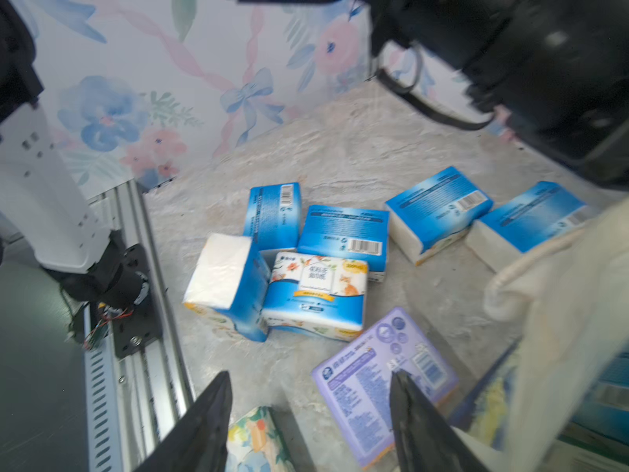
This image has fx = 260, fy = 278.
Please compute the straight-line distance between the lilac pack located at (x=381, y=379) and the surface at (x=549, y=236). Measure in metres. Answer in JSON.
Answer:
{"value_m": 0.294}
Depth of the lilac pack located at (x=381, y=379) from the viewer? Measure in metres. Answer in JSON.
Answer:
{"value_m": 0.295}
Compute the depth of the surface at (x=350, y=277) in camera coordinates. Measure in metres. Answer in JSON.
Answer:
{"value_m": 0.357}
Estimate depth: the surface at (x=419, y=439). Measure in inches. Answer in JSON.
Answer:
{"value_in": 2.8}
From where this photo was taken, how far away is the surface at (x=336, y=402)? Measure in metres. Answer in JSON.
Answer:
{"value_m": 0.292}
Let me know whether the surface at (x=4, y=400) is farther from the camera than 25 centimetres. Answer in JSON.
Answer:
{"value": true}
